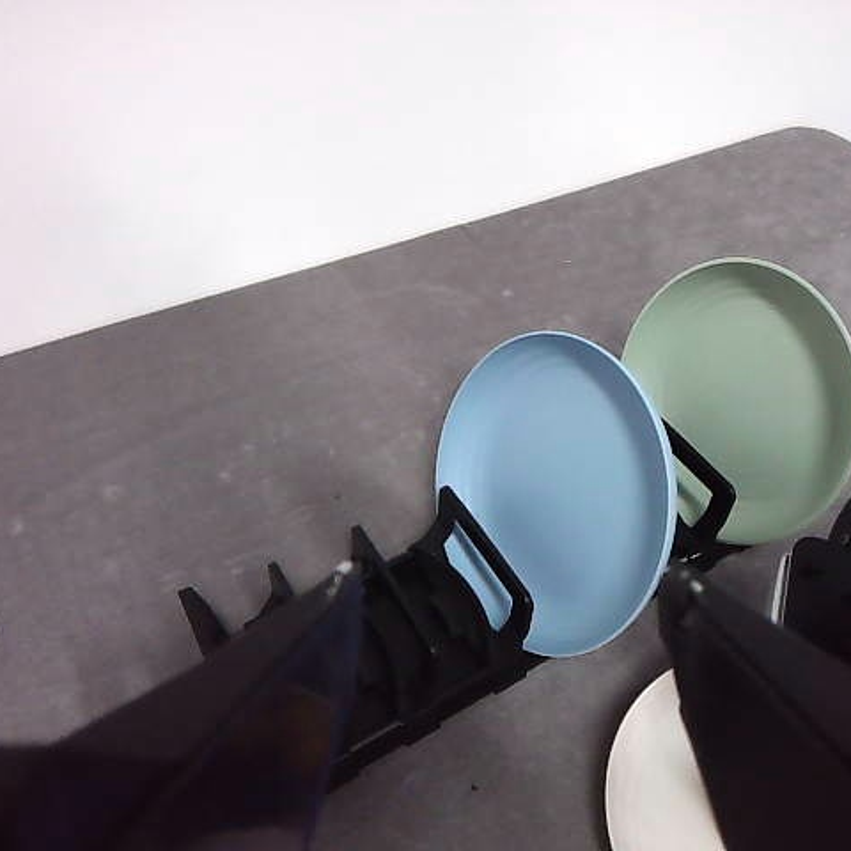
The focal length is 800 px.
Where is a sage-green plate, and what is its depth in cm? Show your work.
Position in the image: (757, 390)
Endpoints: (694, 268), (822, 509)
Size in pixels = sqrt((822 - 694)^2 + (509 - 268)^2) = 273 px
True size ≈ 19.8 cm
Distance = focal length * true size / size in pixels = 800 * 19.8 / 273 = 58.0 cm
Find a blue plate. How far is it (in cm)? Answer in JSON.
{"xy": [555, 490], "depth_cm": 53.2}
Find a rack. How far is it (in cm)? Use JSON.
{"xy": [410, 639], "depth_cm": 52.4}
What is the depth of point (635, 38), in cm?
89.1
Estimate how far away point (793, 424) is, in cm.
55.5
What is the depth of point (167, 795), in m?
0.07
